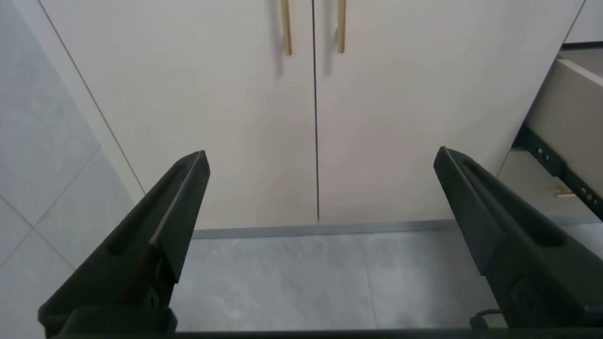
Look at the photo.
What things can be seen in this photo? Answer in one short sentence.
There are pale cabinet doors with gold handles, an open drawer, a grey tiled floor and two black gripper fingers.
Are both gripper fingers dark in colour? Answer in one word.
Yes
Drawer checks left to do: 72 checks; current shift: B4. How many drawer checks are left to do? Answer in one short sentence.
There are 72 drawer checks left to do.
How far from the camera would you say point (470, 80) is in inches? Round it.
19 inches
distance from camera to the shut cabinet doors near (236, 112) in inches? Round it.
21 inches
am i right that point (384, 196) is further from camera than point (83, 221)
Yep
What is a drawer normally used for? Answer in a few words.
Storing things
